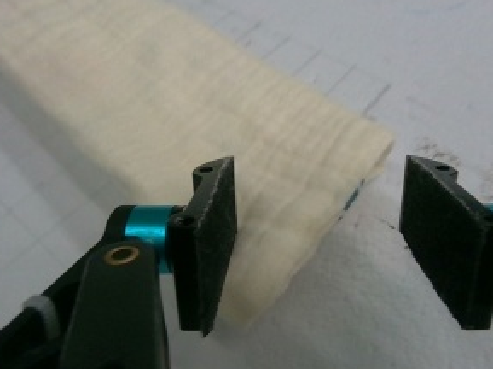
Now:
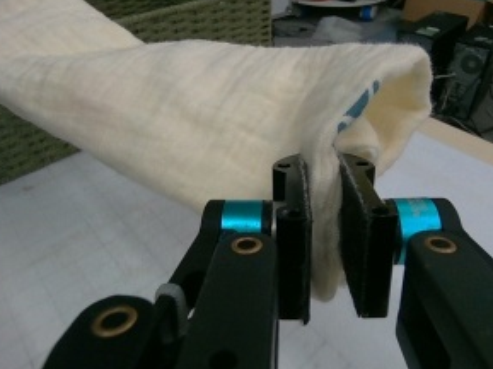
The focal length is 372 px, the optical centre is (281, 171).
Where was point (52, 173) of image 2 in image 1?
out of view
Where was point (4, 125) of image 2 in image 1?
out of view
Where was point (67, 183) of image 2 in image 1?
out of view
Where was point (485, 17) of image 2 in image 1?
out of view
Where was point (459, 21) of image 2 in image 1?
out of view
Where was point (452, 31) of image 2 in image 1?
out of view
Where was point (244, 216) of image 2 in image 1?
on the gripper
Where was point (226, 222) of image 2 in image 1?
on the gripper
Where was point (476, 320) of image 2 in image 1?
on the gripper
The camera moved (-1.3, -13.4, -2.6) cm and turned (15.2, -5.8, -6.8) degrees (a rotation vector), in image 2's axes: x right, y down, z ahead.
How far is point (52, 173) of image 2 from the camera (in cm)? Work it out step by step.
Match in image 1: out of view, so can't triangulate
Estimated depth ≈ 36.8 cm
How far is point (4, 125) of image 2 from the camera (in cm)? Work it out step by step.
Match in image 1: out of view, so can't triangulate
Estimated depth ≈ 33.2 cm
